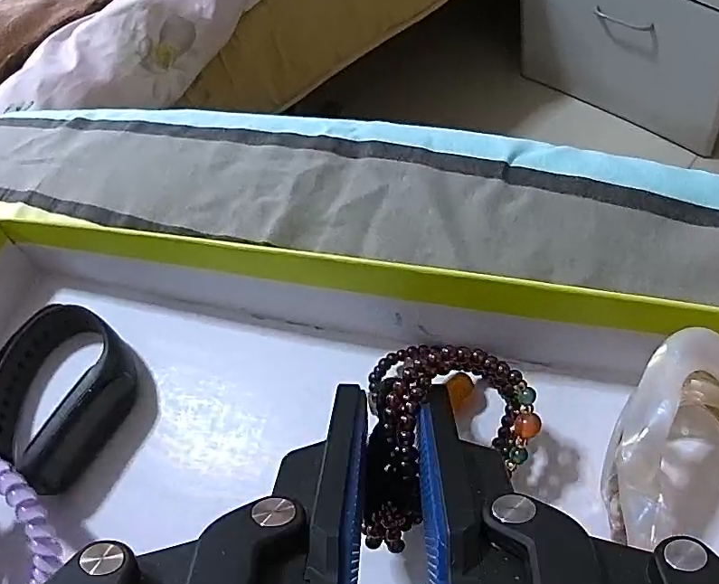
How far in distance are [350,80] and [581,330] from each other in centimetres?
92.4

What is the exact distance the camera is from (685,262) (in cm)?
14.9

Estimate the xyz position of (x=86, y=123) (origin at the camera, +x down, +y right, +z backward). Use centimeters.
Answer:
(-8.5, -14.2, -25.5)

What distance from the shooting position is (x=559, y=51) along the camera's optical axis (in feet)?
2.744

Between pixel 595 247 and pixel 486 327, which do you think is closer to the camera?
pixel 486 327

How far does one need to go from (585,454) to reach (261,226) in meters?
0.126

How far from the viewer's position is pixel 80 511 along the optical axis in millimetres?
143

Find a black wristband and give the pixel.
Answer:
[52,390]

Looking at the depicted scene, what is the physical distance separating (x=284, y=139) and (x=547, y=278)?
11.4 cm

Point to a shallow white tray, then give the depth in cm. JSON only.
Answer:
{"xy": [228, 254], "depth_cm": 14.7}

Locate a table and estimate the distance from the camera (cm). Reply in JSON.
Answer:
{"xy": [572, 218], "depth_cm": 16.6}

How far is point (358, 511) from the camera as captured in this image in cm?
8.4

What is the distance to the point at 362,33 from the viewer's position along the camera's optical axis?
673mm

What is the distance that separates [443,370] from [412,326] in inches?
0.67

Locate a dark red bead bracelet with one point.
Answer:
(436,367)

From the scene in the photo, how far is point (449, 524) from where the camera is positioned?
0.076 m

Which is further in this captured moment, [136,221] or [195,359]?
[136,221]

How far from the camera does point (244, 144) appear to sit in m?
0.215

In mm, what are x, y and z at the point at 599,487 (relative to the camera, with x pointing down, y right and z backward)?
(49, 58, -122)

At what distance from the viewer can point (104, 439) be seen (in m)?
0.152

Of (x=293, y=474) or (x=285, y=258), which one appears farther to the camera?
(x=285, y=258)
